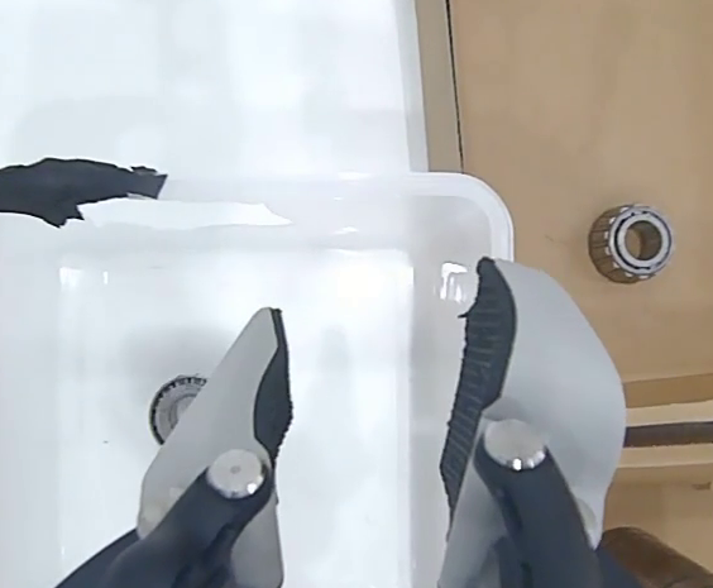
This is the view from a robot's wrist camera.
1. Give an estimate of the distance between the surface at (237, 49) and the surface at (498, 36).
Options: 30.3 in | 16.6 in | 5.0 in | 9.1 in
5.0 in
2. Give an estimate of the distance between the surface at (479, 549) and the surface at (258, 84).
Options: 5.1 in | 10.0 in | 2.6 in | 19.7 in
10.0 in
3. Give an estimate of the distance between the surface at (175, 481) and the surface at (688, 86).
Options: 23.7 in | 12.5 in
12.5 in
